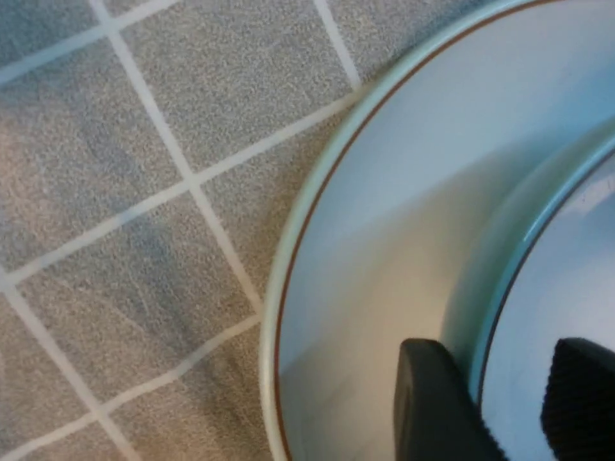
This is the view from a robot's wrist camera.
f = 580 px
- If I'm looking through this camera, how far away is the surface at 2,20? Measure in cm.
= 11.1
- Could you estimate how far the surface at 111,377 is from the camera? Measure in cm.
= 13.1
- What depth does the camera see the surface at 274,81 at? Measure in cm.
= 13.3
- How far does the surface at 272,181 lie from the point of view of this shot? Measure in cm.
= 13.7
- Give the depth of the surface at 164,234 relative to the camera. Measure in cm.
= 13.0
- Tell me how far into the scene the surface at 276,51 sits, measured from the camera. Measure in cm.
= 13.2
